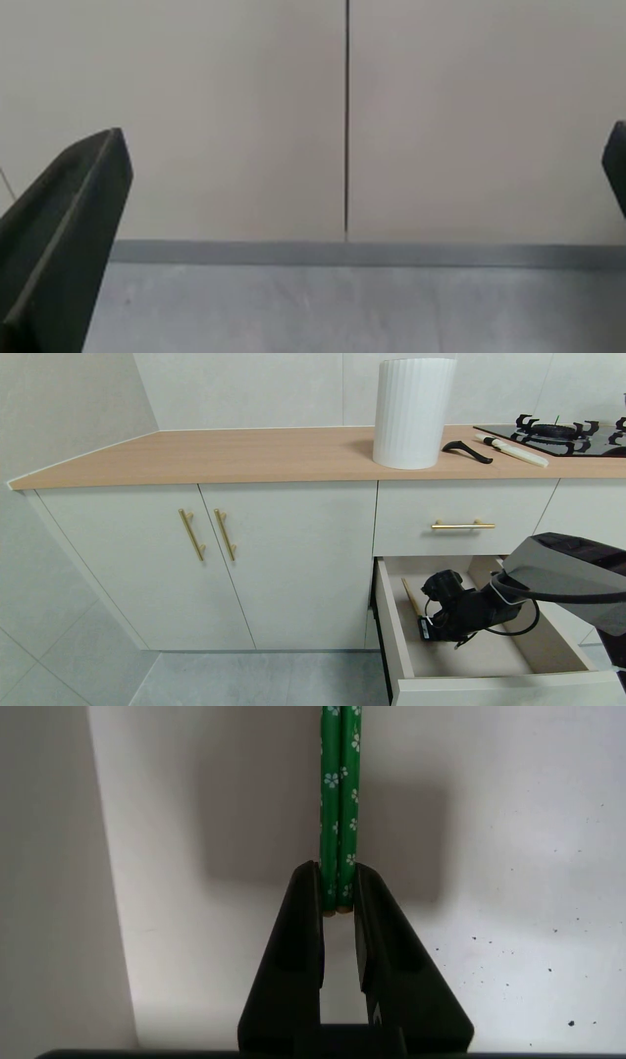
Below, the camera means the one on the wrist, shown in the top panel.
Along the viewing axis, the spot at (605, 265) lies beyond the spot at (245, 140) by 18.0 cm.
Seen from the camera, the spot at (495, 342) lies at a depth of 82.0 cm.
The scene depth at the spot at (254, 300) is 87.8 cm.
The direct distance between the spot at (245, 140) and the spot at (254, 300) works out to 26.9 cm.
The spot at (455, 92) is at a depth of 65.1 cm.
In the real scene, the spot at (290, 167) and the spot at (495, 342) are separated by 35.3 cm, point to point.
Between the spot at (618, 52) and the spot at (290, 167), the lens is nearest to the spot at (618, 52).
